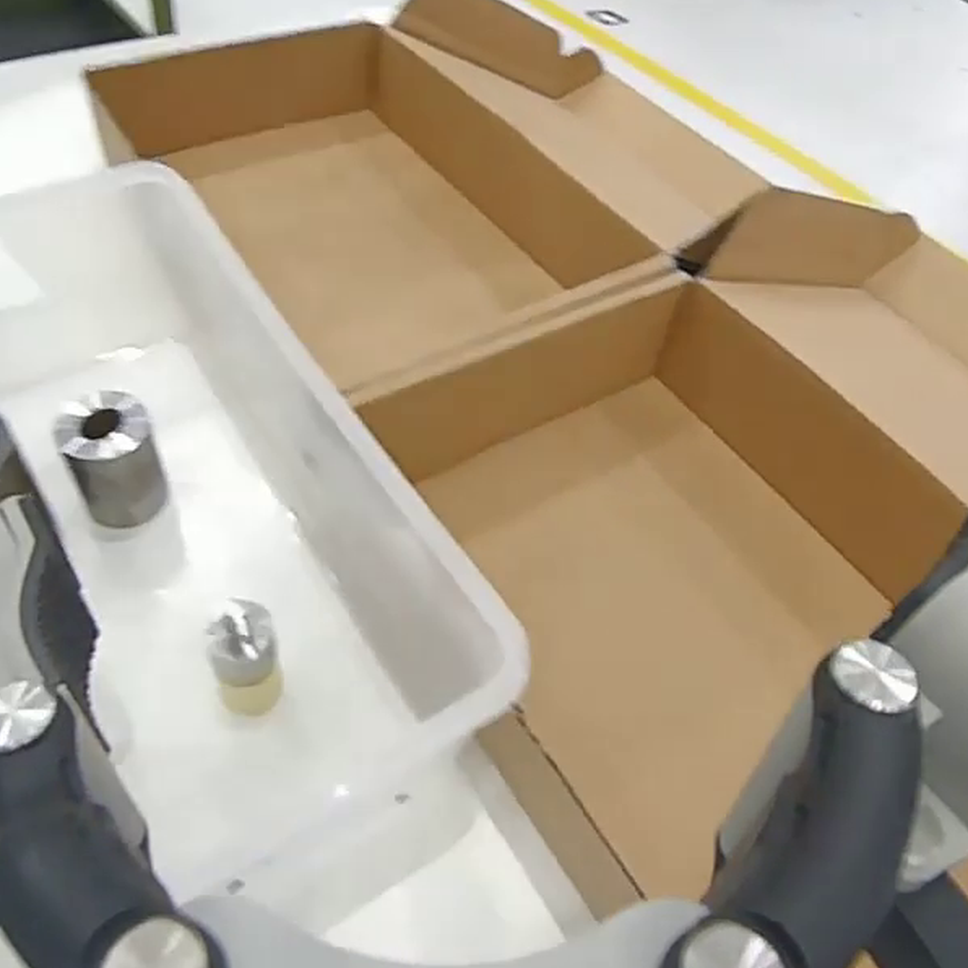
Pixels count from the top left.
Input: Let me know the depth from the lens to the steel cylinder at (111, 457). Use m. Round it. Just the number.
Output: 0.32
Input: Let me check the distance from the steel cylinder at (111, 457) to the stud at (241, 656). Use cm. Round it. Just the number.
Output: 10
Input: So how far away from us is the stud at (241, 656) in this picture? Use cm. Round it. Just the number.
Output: 28
